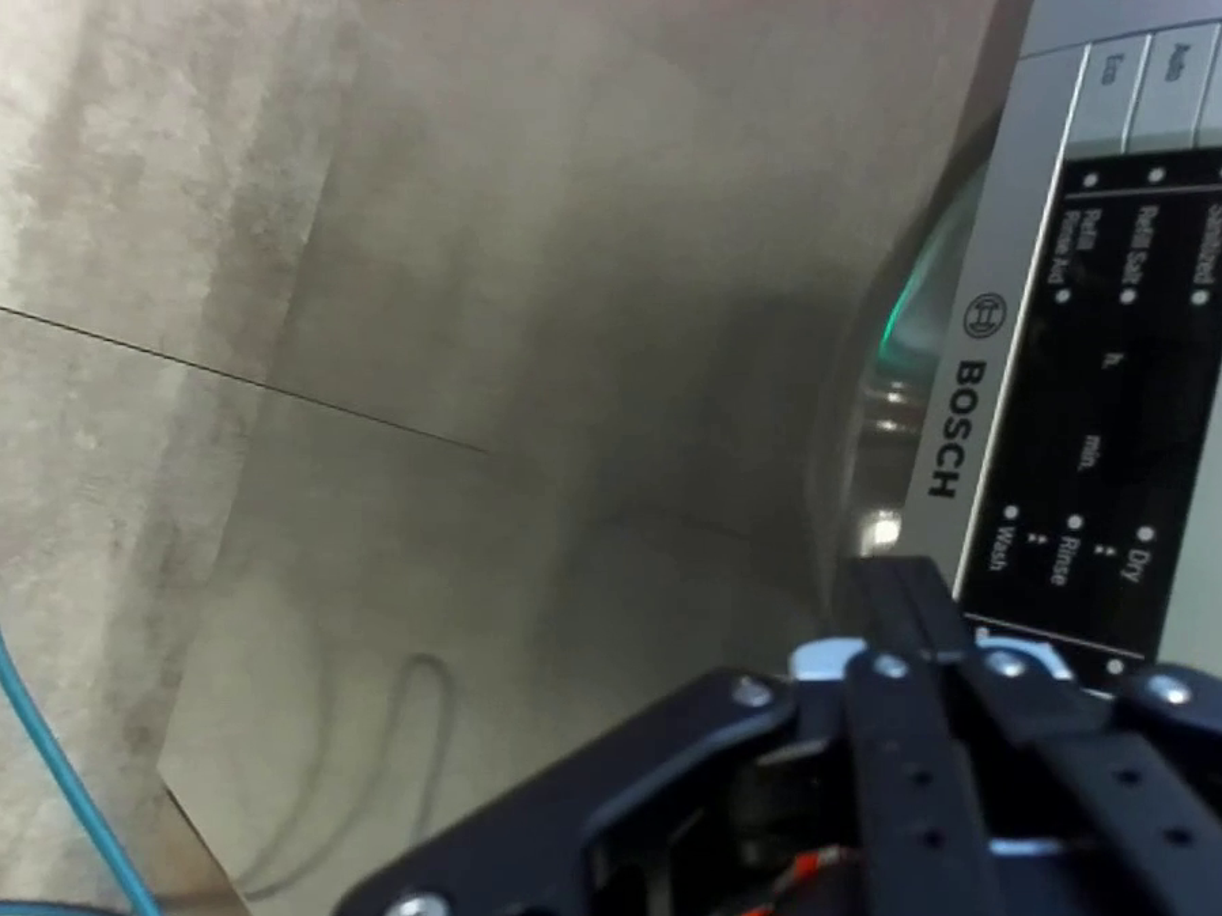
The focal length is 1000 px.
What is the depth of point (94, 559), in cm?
77.2
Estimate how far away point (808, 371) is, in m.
0.323
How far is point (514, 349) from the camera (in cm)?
47.6
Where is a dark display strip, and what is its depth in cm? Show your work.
Position in the image: (1128, 307)
Edge pixels: (1010, 380), (1206, 423)
Apparent size = sqrt((1206 - 1010)^2 + (423 - 380)^2) = 201 px
True size ≈ 4.7 cm
Depth = focal length * true size / apparent size = 1000 * 4.7 / 201 = 23.4 cm
